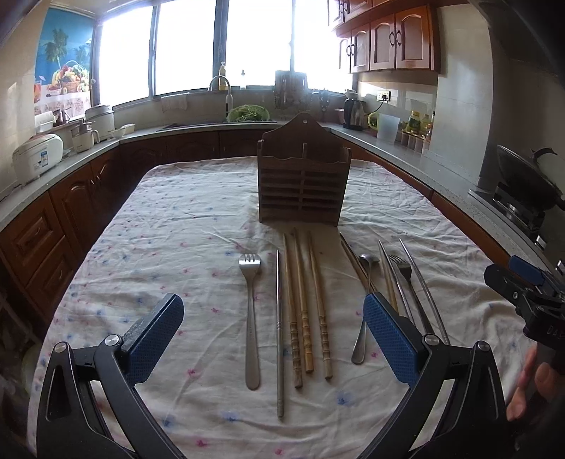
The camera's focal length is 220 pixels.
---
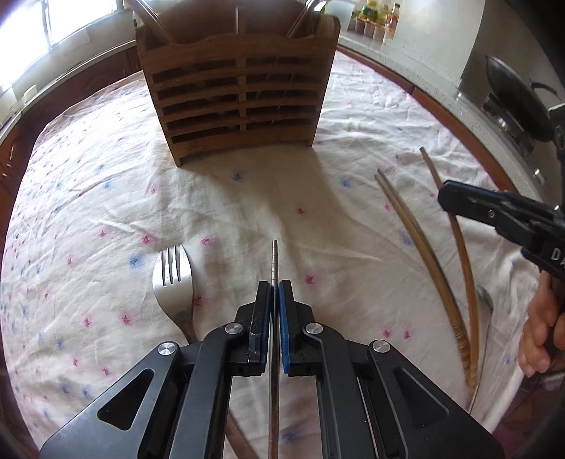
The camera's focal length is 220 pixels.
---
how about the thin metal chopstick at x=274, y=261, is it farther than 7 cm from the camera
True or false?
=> true
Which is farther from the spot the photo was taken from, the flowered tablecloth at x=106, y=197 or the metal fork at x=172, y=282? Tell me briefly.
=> Probably the flowered tablecloth.
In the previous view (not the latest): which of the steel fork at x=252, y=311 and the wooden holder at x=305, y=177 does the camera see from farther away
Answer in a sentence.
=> The wooden holder is further away.
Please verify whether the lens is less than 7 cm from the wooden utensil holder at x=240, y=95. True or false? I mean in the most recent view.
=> false
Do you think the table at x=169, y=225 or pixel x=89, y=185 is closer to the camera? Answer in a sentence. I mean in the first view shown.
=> Pretty sure it's the table at x=169, y=225.
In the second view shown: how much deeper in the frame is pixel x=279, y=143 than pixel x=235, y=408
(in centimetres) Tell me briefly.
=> Just about 11.0 cm.
